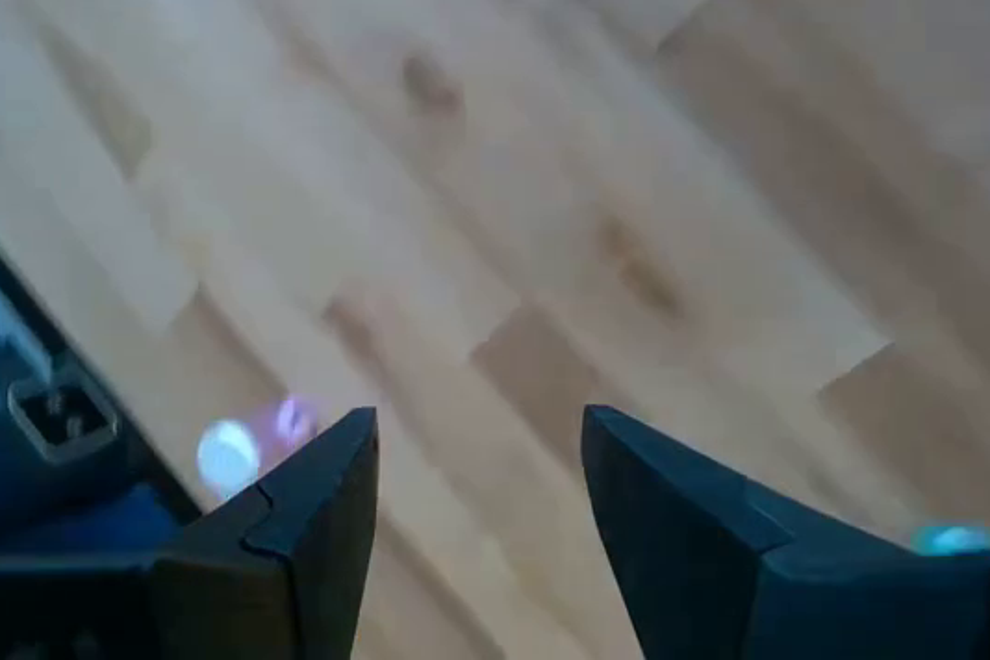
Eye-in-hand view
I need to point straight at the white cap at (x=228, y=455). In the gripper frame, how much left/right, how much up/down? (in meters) Left 0.124 m; down 0.127 m
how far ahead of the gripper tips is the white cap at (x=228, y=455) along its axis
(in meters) About 0.190 m
